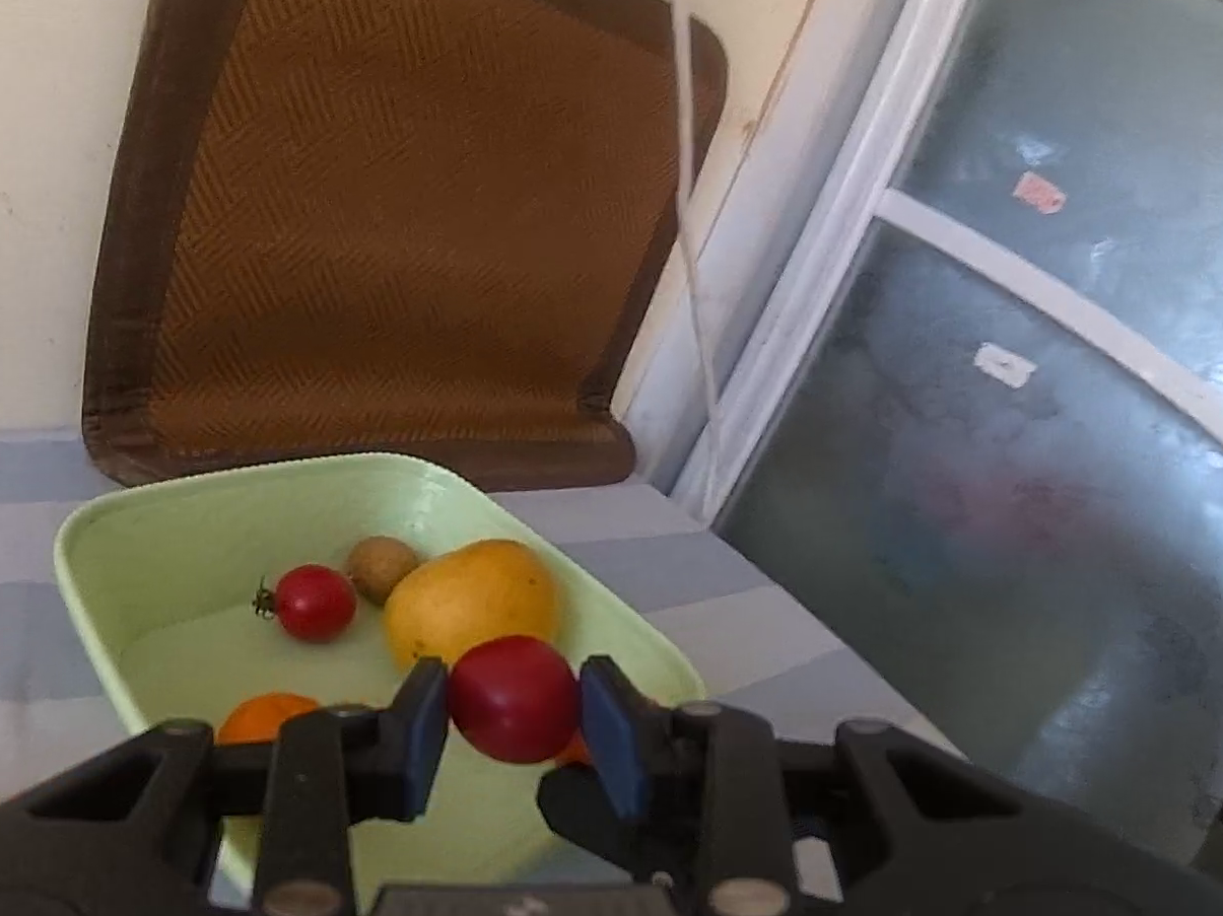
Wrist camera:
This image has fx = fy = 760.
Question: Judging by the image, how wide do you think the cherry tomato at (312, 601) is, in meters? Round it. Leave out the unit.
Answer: 0.03

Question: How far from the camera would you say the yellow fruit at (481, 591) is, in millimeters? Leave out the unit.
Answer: 244

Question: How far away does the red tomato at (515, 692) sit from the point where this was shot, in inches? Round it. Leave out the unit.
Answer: 6

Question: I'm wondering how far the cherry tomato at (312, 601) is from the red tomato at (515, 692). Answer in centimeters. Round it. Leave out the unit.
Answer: 14

